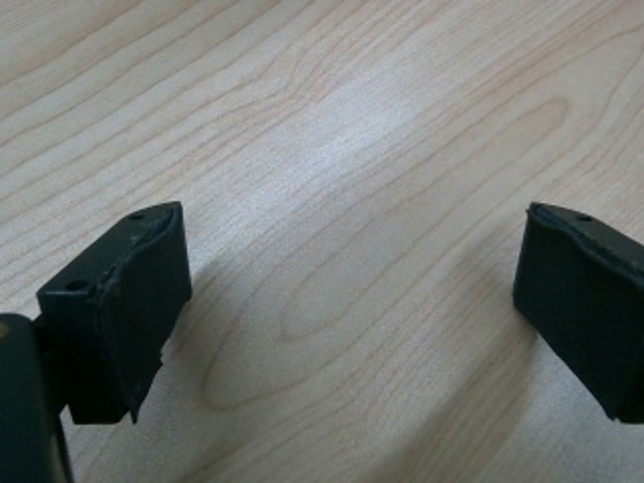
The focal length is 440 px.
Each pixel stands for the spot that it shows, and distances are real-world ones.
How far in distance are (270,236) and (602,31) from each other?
131 mm

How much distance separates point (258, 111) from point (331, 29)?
0.134ft

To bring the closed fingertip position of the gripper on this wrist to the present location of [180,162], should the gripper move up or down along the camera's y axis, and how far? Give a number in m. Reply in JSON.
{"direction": "up", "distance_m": 0.024}

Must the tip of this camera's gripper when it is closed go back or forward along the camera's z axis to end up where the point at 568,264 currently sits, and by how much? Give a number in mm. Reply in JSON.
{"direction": "back", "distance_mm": 36}

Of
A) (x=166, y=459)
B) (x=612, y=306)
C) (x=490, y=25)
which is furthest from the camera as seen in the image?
(x=490, y=25)

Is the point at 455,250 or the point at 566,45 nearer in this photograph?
the point at 455,250

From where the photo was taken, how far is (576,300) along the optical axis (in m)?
0.075

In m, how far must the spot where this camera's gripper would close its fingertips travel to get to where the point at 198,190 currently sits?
0.046

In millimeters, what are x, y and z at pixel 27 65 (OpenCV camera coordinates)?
(-92, -55, 135)

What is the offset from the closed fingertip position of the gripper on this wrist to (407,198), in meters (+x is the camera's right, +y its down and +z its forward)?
(0.013, -0.014, 0.005)

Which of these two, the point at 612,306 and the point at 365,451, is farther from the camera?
the point at 365,451

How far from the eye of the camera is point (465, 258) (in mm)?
110

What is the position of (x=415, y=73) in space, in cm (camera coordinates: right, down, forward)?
(2.9, -5.2, 13.5)

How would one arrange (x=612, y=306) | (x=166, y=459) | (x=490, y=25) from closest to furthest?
1. (x=612, y=306)
2. (x=166, y=459)
3. (x=490, y=25)

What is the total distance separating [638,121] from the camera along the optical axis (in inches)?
5.07

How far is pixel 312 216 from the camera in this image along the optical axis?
11.4 centimetres

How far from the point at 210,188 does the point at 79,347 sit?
0.062 meters

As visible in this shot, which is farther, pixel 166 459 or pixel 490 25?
pixel 490 25

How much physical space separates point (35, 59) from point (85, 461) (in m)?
0.120

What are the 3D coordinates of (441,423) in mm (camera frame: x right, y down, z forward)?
(26, 40, 94)

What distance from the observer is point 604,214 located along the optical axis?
0.380 ft

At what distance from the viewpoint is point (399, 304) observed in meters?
0.105

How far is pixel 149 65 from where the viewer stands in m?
0.135

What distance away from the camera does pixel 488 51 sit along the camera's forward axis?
139mm

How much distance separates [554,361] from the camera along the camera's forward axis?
3.94 inches

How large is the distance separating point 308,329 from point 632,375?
0.062 m

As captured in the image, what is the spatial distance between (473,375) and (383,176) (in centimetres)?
5.5
